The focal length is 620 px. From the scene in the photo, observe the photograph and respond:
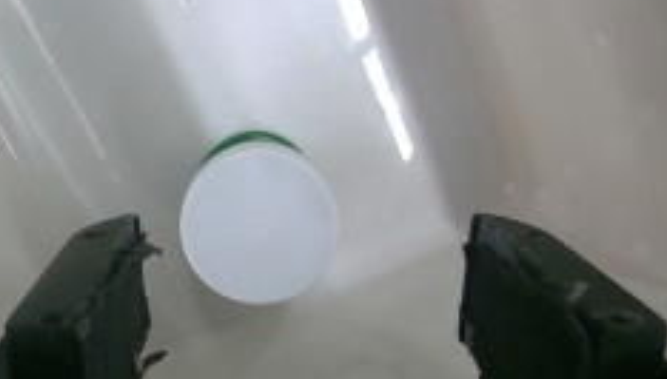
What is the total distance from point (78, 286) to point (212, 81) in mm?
130

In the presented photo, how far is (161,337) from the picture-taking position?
20.9 centimetres

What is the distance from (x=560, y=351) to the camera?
7.7 cm

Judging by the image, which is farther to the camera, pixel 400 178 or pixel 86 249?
pixel 400 178

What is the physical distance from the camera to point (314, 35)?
0.648 feet

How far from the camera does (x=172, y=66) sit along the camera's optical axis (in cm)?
19.3

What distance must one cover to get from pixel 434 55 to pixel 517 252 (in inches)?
4.89

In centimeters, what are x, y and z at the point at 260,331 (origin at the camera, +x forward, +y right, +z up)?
(21.2, -2.6, -5.0)

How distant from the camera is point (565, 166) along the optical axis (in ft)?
0.692

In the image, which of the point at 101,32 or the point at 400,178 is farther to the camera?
the point at 400,178

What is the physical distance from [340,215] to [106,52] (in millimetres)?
91

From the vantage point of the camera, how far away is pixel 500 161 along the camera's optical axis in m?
0.212

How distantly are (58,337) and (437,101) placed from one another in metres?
0.161

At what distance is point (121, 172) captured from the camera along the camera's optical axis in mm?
197

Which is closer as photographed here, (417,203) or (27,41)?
(27,41)

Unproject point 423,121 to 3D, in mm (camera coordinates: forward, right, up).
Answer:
(207, 28, 22)

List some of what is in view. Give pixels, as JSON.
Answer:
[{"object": "bottle", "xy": [257, 223]}]

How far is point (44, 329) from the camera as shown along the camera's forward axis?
2.57 inches
